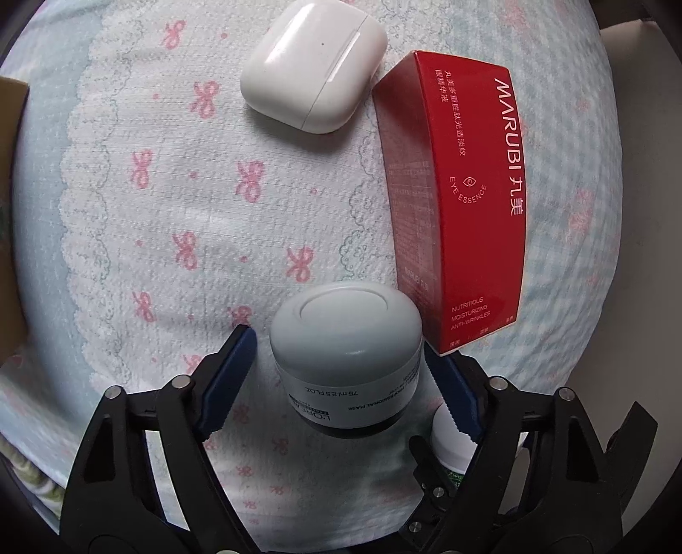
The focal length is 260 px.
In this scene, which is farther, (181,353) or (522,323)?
(522,323)

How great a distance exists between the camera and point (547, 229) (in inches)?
4.32

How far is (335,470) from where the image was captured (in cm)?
12.4

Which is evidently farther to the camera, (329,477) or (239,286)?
(329,477)

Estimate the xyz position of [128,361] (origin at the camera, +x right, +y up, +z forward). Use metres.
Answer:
(-0.091, -0.043, 0.078)

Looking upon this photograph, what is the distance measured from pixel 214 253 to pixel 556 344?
8.78 inches

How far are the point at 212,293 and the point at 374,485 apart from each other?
0.18 meters

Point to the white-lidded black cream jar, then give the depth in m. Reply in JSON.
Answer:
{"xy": [348, 362], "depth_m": 0.068}

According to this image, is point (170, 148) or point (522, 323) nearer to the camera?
point (170, 148)

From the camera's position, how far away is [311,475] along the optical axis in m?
0.12

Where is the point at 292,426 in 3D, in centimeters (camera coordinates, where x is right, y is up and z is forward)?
(-2.3, -7.9, 10.5)

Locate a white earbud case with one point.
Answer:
[313, 64]

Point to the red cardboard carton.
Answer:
[458,204]

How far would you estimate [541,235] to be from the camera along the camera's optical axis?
109 millimetres

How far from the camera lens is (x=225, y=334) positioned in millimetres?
86

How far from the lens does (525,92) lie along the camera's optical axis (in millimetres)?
87

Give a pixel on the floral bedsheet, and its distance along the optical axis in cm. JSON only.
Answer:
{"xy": [170, 212], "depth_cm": 7.1}

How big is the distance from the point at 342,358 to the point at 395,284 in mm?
41

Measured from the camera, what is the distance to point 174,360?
83mm

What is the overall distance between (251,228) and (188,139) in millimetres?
37

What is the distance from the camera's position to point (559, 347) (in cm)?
14.5
